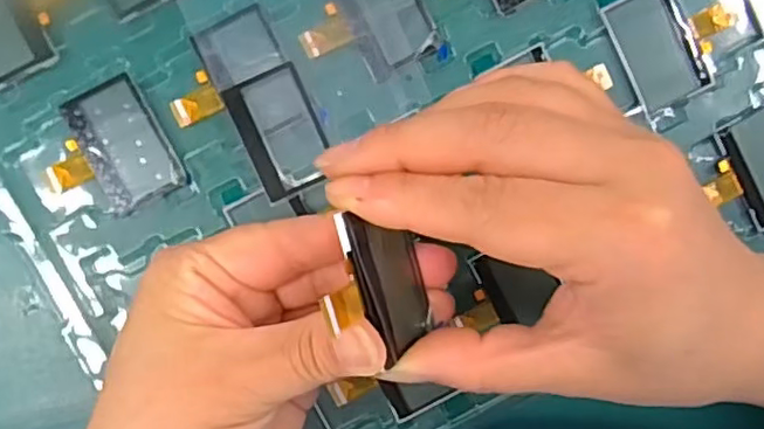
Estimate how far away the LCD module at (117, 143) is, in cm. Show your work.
Endpoints: (94, 88), (152, 198)
Actual span ≈ 4.8 cm
Span in pixels = sqrt((152 - 94)^2 + (198 - 88)^2) = 124 px
Focal length ≈ 690 px
Distance from the camera = focal length * actual span / span in pixels = 690 * 4.8 / 124 = 26.7 cm
